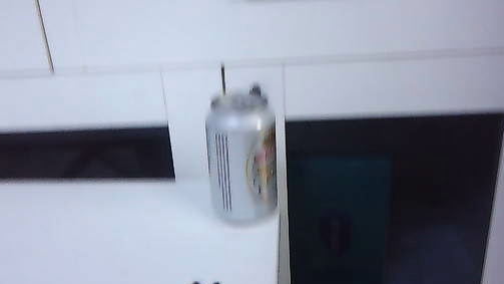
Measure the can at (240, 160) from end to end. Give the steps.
Real span: about 12.0 cm
Edge pixels: (239, 93), (242, 221)
Apparent span = sqrt((242 - 239)^2 + (221 - 93)^2) = 128 px
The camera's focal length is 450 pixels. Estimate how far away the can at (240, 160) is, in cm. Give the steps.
Distance = focal length * real span / apparent span = 450 * 12.0 / 128 = 42.2 cm
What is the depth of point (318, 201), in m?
0.610
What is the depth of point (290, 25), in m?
0.503
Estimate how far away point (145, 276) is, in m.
0.377
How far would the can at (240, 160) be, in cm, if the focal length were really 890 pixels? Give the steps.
Distance = focal length * real span / apparent span = 890 * 12.0 / 128 = 83.4 cm
